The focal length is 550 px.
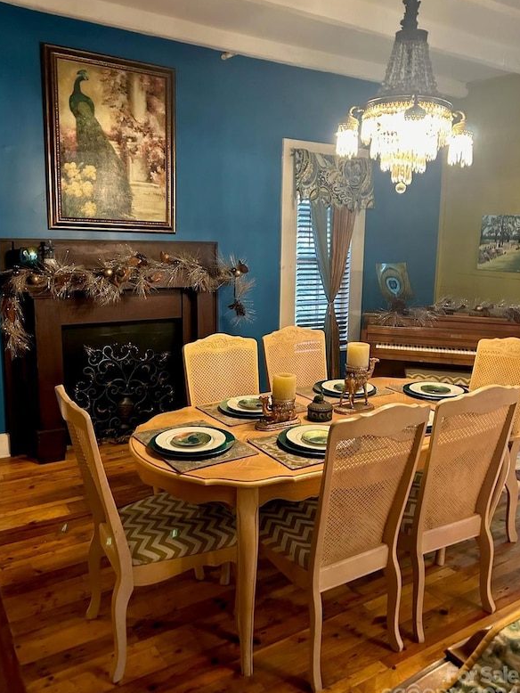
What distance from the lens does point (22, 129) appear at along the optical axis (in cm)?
353

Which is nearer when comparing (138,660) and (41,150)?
(138,660)

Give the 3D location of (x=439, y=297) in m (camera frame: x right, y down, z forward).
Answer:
(1.79, -0.49, 5.54)

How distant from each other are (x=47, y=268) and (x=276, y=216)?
1929mm

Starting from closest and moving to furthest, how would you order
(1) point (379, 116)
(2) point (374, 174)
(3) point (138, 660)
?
(3) point (138, 660)
(1) point (379, 116)
(2) point (374, 174)

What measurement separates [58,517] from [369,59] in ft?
13.7

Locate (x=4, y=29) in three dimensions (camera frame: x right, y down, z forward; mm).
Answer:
(-1584, -1959, 3377)

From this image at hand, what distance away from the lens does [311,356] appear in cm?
334

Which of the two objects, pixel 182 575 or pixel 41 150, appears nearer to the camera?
pixel 182 575

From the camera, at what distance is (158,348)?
4.22 metres

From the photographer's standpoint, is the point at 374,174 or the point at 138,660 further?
the point at 374,174

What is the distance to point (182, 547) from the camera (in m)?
1.99

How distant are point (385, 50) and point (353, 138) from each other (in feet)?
7.16

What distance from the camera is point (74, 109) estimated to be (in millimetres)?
3654

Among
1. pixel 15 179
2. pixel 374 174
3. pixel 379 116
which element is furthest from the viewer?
pixel 374 174

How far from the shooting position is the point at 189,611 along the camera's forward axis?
91.5 inches

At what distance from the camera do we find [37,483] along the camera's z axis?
3.43 meters

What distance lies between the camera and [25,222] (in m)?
3.63

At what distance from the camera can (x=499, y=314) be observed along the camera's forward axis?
4484mm

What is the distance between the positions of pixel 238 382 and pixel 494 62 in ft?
9.93

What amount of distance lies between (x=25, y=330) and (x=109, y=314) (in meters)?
0.56

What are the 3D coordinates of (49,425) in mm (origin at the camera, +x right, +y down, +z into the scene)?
(-1414, 529, 3705)

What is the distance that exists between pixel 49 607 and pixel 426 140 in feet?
8.52
